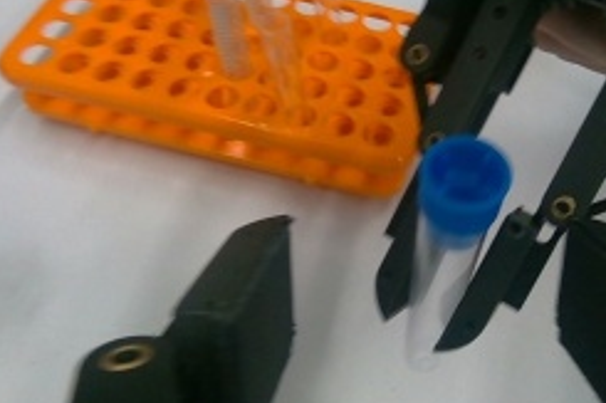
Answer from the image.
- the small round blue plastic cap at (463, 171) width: 16 mm
